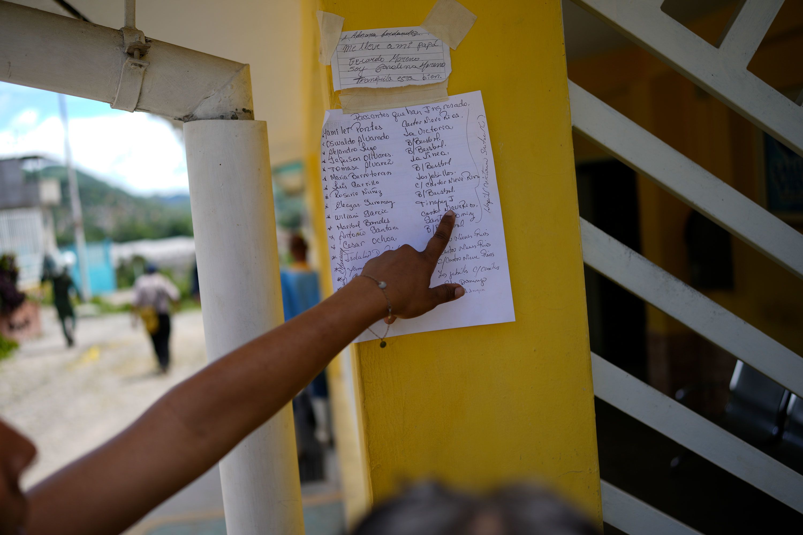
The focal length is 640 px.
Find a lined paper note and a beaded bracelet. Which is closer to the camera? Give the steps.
Lined paper note: at (413, 202), depth ≈ 74.8 cm
Beaded bracelet: at (389, 313), depth ≈ 67.7 cm
Depths: 67.7 < 74.8
Answer: beaded bracelet
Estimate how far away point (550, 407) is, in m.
0.77
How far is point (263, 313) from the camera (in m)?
0.75
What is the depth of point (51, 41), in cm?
68.5
